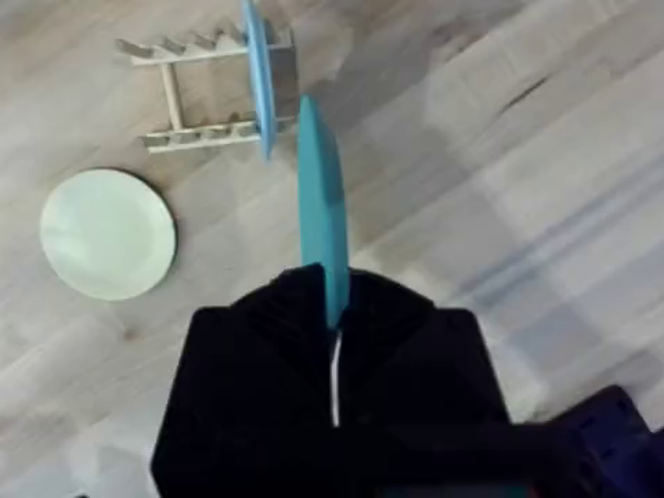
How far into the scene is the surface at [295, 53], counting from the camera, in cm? 40.9 centimetres or so.
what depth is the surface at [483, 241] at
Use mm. That's 449 millimetres.
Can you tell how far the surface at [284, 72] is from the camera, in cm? 41.2 centimetres.
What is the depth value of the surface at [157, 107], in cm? 41.7 centimetres, roughly.
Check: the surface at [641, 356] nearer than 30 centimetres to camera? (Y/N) N
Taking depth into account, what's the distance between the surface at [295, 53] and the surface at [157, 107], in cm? Looks like 12.3 centimetres.
